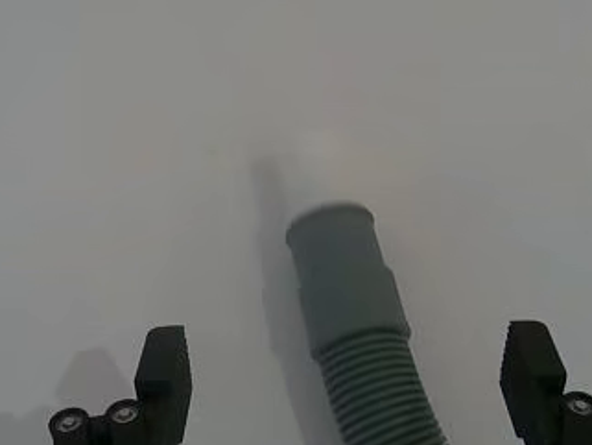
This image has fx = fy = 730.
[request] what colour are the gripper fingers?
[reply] the gripper fingers are black.
[request] Where along the depth axis is the spot at 321,165, counting from the camera? I need it in millimeters. Roughly is fine.
[reply] Maybe 230 mm.
[request] As seen in the photo, which lies farther from the camera: the spot at pixel 30,432 or the spot at pixel 109,440?
[reply] The spot at pixel 30,432, I'd say.
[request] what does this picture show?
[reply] it shows the end of a ribbed hose between two gripper fingers, against a plain pale surface.
[request] For this image, determine the depth of the spot at pixel 181,255. I need it in millimeters. Roughly is fine.
[reply] The camera is 217 mm from the spot at pixel 181,255.
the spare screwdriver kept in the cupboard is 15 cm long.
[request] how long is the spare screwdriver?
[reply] the spare screwdriver is 15 cm long.
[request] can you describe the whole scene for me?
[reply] a ribbed, dark grey-green hose with a smooth cuff on its end reaches in from the bottom of the view, over a plain pale grey surface. two gripper fingers sit on either side of it near the bottom corners, and there are some soft shadows on the surface.
[request] Camera distance of the spot at pixel 447,348? I need it in millimeters. Roughly is fine.
[reply] Roughly 203 mm from the viewpoint.
